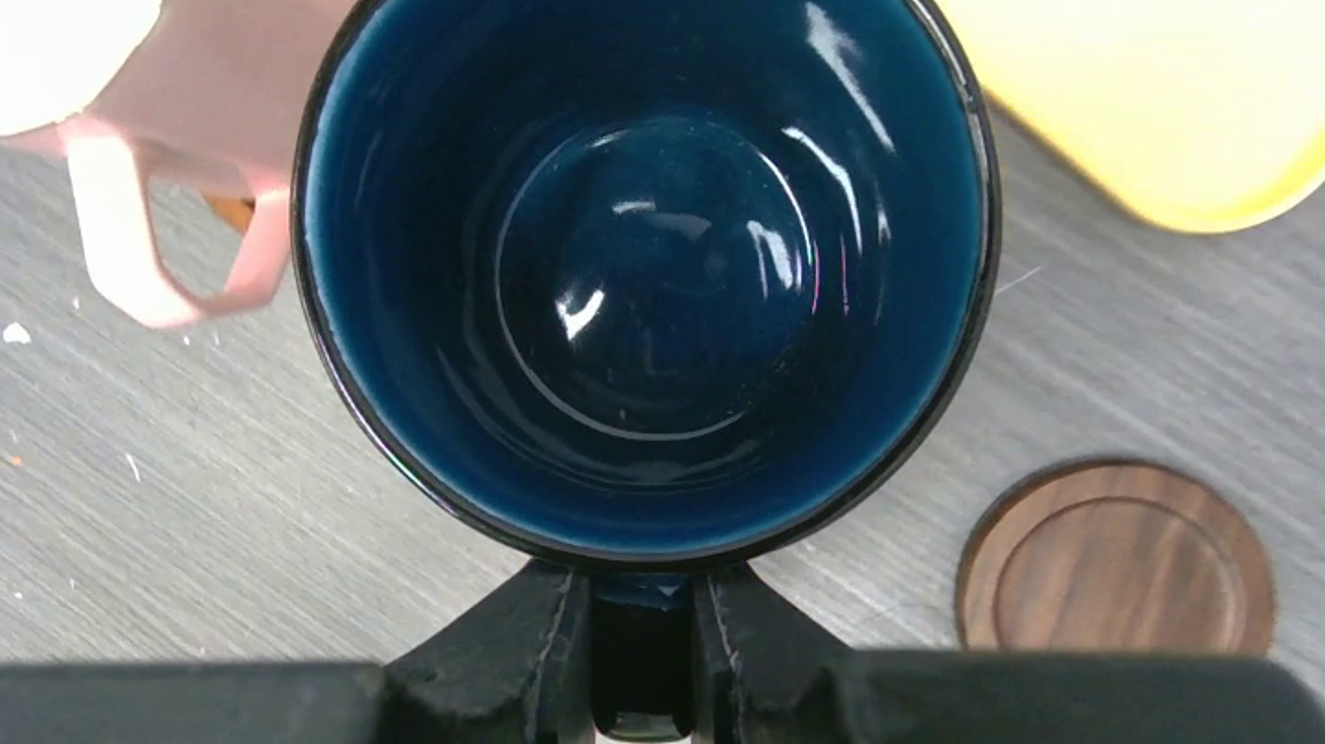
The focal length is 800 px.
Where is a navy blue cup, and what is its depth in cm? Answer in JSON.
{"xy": [649, 182], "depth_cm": 13.3}
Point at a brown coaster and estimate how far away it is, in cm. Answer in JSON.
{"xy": [1114, 563], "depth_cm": 23.8}
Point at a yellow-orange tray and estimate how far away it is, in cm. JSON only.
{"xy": [1206, 90], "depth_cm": 22.5}
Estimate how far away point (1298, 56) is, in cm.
22.1
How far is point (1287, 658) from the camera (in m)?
0.236
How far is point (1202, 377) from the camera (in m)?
0.233
